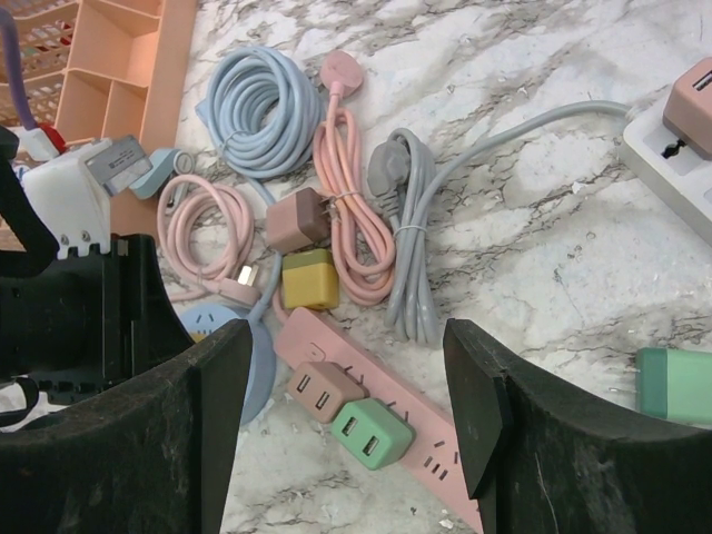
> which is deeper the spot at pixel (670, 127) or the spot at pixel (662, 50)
the spot at pixel (662, 50)
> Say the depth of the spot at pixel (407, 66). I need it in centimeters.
~41.8 cm
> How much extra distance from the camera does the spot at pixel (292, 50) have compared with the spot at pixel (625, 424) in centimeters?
~41.3 cm
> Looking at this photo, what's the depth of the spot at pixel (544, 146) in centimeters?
~35.4 cm
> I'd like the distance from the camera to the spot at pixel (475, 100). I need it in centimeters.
~38.5 cm
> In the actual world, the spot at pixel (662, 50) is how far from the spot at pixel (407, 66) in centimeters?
~19.3 cm
